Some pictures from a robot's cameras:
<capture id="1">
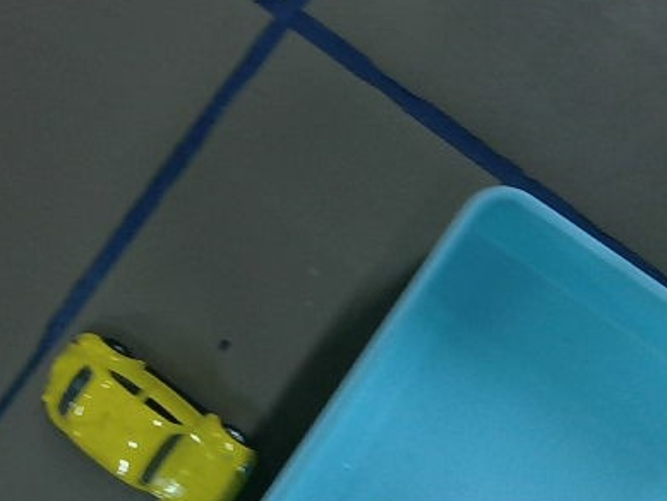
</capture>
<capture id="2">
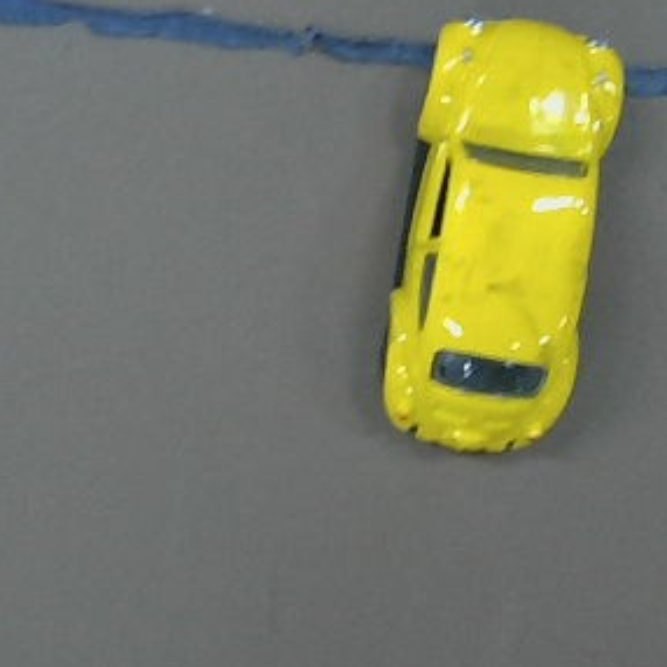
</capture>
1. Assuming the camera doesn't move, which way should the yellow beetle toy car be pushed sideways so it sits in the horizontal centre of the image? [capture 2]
Left.
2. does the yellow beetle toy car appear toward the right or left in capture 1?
Left.
